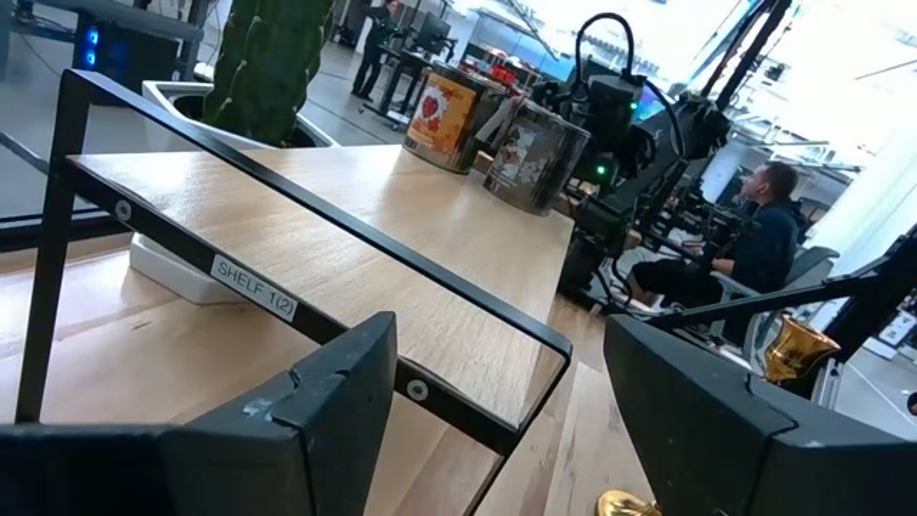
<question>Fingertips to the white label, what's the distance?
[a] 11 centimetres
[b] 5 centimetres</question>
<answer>[a]</answer>
